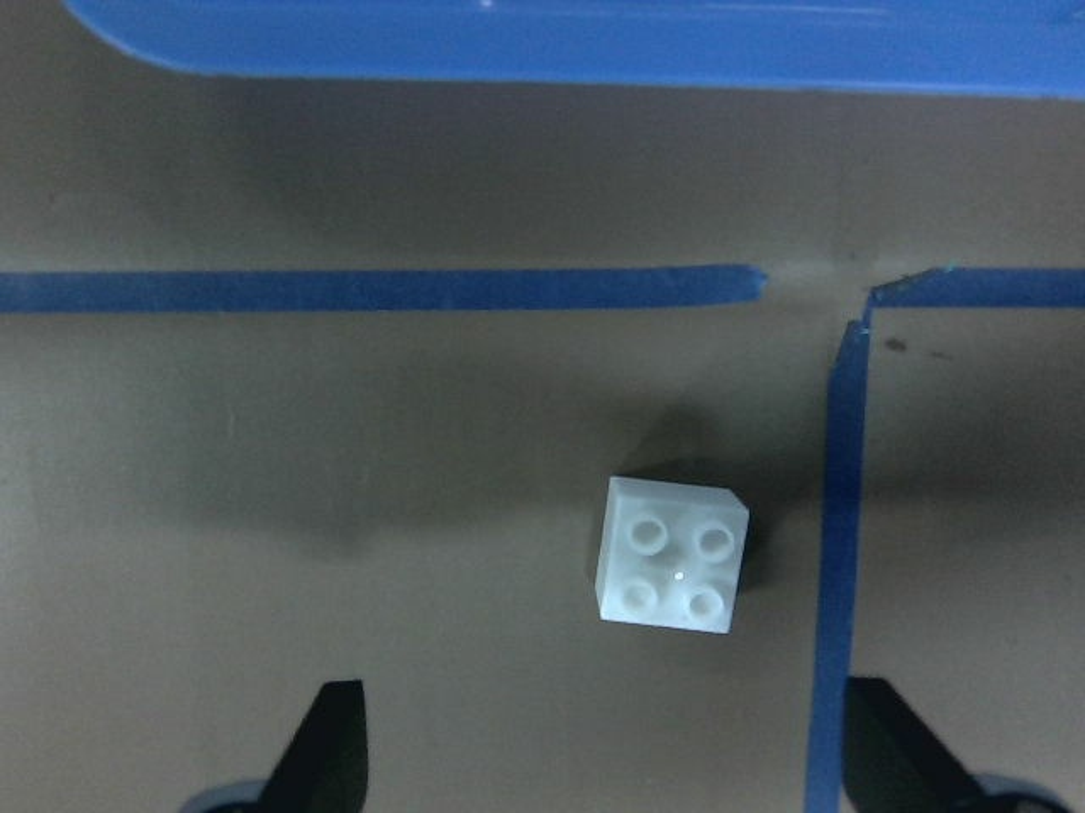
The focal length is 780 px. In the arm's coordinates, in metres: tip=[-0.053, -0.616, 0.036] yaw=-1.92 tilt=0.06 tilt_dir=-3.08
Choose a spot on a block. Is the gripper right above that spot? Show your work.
Block: pixel (672, 537)
Where the gripper would land: (590, 603)
Gap right in the picture: about 0.018 m
Gap up in the picture: about 0.024 m
Picture right, in the arm's axes = (cos(yaw), sin(yaw)) = (cos(-1.92), sin(-1.92)) = (-0.342, -0.940)
Picture up, in the arm's axes = (-sin(yaw), cos(yaw)) = (0.940, -0.342)
Move = gap right * picture right + gap up * picture up = 0.018 * (-0.342, -0.940) + 0.024 * (0.940, -0.342) = (0.016, -0.025) m
New position = tip + move = (-0.053, -0.616) + (0.016, -0.025) = (-0.037, -0.641) m
Length of the move = sqrt(0.016^2 + (-0.025)^2) = 0.030 m
Lined up (within 0.02 m)? 0.030 >= 0.02, so no
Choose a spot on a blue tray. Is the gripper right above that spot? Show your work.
Blue tray: pixel (446, 34)
Where the gripper would land: (590, 603)
Gap right in the picture: about -0.031 m
Gap up in the picture: about 0.135 m
Picture right, in the arm's axes = (cos(yaw), sin(yaw)) = (cos(-1.92), sin(-1.92)) = (-0.342, -0.940)
Picture up, in the arm's axes = (-sin(yaw), cos(yaw)) = (0.940, -0.342)
Move = gap right * picture right + gap up * picture up = -0.031 * (-0.342, -0.940) + 0.135 * (0.940, -0.342) = (0.138, -0.017) m
New position = tip + move = (-0.053, -0.616) + (0.138, -0.017) = (0.085, -0.633) m
Length of the move = sqrt(0.138^2 + (-0.017)^2) = 0.139 m
Lined up (within 0.02 m)? 0.139 >= 0.02, so no
